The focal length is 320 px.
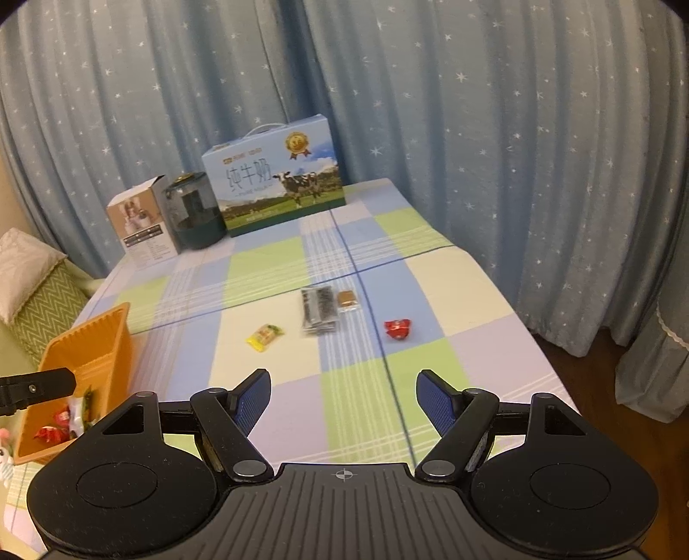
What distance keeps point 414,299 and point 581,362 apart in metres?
1.125

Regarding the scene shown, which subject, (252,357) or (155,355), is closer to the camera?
(252,357)

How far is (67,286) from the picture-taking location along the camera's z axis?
3.310 ft

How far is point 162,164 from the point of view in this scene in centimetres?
88.8

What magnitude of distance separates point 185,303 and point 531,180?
985mm

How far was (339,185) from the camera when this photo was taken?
26.66 inches

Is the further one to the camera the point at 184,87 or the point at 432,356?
the point at 184,87

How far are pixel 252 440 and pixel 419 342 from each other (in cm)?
21.4

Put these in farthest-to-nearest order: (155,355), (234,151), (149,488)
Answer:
(234,151) > (155,355) > (149,488)

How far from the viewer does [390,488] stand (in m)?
0.052

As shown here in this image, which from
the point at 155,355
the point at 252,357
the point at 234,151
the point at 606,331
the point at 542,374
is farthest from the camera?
the point at 606,331

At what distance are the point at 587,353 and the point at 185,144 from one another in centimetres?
170.9

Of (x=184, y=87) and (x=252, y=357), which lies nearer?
(x=252, y=357)

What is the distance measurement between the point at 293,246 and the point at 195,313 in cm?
22.1

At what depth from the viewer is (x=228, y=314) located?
18.79 inches

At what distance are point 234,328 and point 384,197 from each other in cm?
44.5

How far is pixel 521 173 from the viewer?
0.805 meters

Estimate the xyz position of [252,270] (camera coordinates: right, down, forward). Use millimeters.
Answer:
(-163, -49, 562)

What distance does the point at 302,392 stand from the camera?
1.126 feet

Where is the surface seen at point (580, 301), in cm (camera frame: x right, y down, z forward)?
(86.7, 1.3, 95.1)

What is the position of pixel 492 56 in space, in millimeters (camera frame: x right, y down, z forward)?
(375, -608, 576)

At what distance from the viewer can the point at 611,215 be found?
28.03 inches

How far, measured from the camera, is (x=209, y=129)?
815mm
